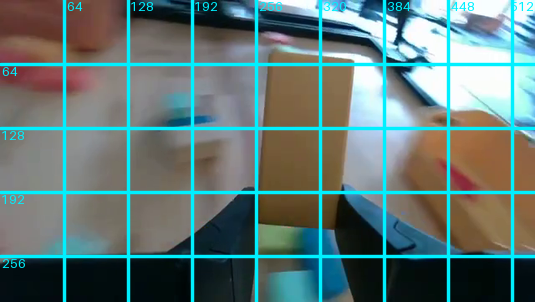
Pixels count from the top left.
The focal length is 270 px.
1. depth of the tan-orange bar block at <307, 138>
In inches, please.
3.7 inches
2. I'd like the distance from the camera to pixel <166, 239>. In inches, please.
9.6 inches
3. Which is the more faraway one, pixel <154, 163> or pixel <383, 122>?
pixel <383, 122>
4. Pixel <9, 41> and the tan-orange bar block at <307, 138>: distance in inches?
16.7 inches
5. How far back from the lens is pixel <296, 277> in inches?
8.6 inches
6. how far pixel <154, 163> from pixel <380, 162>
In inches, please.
11.5 inches
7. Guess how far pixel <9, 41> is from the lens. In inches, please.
12.9 inches
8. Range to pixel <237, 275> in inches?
2.7 inches
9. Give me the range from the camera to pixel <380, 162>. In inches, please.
15.0 inches
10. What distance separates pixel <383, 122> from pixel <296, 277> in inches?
12.6 inches
